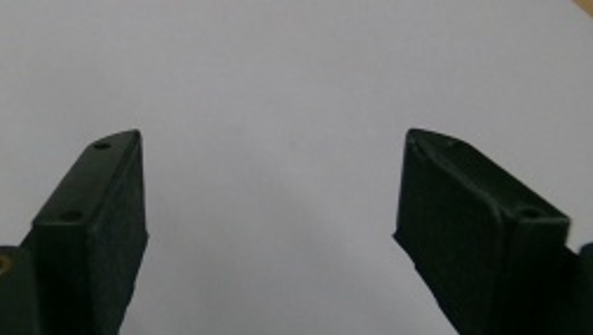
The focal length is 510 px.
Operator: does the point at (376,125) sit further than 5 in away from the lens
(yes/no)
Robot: yes
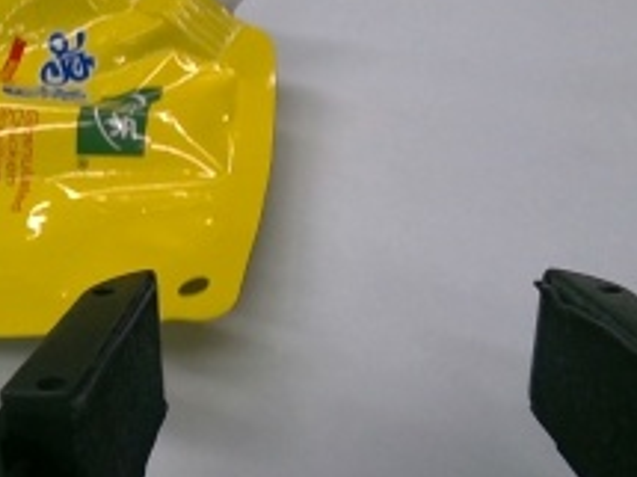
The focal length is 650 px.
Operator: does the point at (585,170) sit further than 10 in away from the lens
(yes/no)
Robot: no
